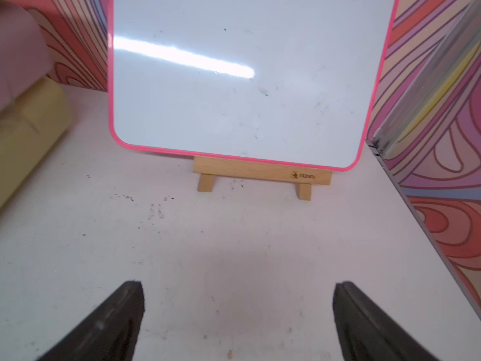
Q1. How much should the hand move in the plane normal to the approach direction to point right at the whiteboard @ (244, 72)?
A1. left 0.2 cm and up 7.0 cm

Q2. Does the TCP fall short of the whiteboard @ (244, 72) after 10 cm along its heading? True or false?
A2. true

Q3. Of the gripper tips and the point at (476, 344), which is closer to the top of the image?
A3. the gripper tips

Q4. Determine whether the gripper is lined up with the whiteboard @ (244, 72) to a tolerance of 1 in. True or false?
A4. false

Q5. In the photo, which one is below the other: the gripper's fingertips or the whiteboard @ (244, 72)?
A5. the gripper's fingertips

